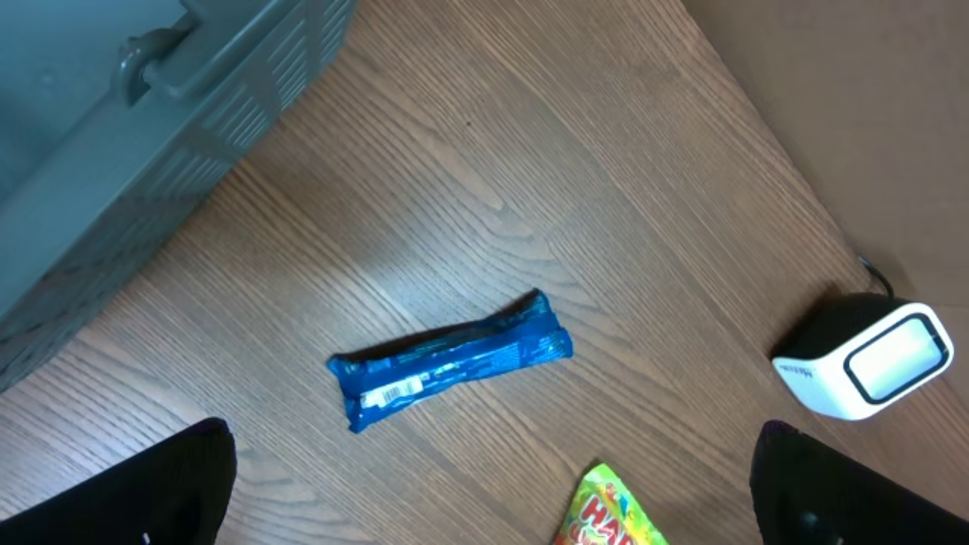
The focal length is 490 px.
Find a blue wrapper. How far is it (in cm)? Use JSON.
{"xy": [495, 345], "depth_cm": 39.9}
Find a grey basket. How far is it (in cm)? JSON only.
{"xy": [118, 149], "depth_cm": 16.1}
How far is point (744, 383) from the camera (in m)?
0.513
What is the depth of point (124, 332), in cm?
35.4
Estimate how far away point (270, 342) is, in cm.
38.1
